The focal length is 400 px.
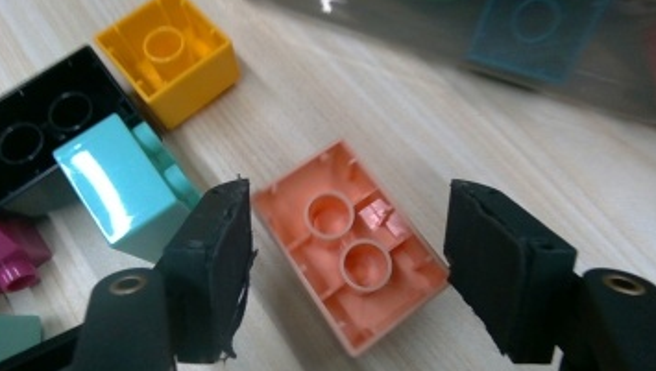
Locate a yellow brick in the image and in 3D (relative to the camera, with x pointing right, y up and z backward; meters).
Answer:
(169, 52), at (-0.052, 0.044, -0.129)

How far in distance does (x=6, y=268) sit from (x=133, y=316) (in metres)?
0.083

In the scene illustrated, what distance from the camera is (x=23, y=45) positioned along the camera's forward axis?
148 mm

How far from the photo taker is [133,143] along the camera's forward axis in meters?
0.102

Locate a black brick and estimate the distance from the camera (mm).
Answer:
(26,150), 113 mm

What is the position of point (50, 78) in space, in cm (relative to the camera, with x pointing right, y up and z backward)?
(-8.4, 3.2, -11.7)

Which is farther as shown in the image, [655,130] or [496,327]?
[655,130]

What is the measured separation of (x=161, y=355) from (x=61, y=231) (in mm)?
100

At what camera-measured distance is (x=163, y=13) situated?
131 mm

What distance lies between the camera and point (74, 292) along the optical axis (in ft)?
0.392

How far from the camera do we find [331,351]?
4.57 inches

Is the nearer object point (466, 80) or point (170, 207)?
point (170, 207)

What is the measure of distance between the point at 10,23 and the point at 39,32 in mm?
14

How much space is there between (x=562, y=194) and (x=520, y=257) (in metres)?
0.079

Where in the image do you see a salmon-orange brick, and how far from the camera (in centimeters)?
(353, 257), 10.7 centimeters

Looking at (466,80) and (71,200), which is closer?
(71,200)

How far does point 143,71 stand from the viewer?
13.1cm

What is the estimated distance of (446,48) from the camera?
0.143 m

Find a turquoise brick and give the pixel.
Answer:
(124, 187)

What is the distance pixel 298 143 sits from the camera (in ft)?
0.450

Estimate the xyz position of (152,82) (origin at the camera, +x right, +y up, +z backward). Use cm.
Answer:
(-5.9, 3.5, -13.2)
